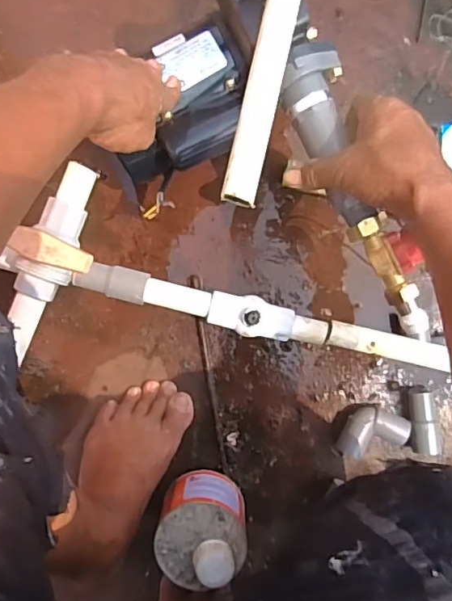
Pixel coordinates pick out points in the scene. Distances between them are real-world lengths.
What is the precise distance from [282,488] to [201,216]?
353 millimetres

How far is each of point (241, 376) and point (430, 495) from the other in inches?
10.96

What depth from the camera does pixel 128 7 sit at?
26.04 inches

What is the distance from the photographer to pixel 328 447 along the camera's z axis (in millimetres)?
654

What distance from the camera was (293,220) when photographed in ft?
2.17

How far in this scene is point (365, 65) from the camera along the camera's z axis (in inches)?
25.91

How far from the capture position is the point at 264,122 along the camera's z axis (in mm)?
422

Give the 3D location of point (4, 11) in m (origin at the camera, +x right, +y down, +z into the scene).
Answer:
(-0.277, -0.361, 0.665)

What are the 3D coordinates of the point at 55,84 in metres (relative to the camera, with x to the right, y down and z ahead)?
(-0.104, -0.132, 0.325)

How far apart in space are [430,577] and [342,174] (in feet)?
1.04

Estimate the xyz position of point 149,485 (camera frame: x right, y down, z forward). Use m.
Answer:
(-0.089, 0.217, 0.613)

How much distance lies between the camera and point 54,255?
42.2cm

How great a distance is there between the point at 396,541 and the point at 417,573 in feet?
0.08

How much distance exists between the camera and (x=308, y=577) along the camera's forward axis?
0.40 metres

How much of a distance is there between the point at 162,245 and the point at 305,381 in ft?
0.81

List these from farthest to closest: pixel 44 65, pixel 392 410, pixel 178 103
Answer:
pixel 392 410
pixel 178 103
pixel 44 65

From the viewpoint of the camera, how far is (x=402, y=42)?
0.66 metres

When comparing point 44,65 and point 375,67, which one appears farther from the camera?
point 375,67

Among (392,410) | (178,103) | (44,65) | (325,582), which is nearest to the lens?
(44,65)

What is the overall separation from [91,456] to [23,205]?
0.43 metres

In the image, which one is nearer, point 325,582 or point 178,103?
point 325,582

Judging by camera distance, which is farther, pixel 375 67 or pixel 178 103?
pixel 375 67

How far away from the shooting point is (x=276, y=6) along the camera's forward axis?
16.79 inches
